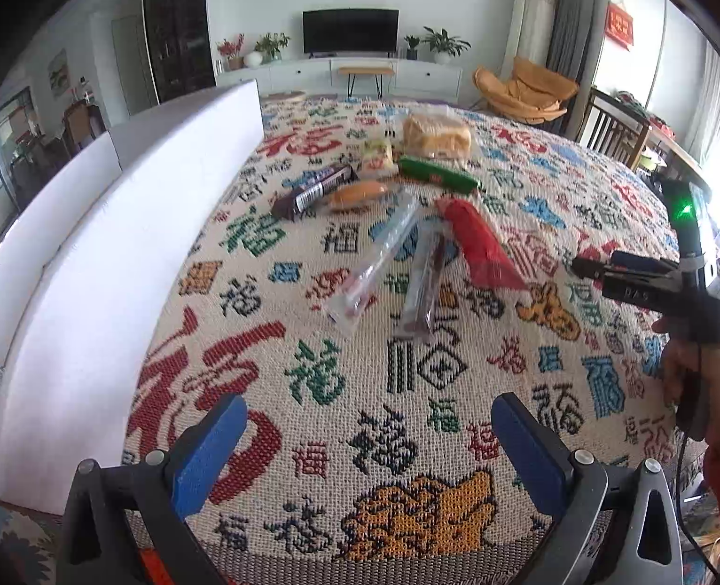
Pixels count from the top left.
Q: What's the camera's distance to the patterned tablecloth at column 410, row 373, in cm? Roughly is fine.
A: 16cm.
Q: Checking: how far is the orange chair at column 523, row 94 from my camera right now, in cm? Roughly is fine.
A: 154cm.
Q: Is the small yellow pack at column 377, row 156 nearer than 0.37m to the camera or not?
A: Yes.
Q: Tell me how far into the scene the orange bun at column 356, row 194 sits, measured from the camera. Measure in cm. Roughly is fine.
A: 25cm.
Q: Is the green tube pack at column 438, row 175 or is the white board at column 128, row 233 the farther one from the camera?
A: The green tube pack.
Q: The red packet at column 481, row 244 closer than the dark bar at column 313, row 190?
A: Yes.
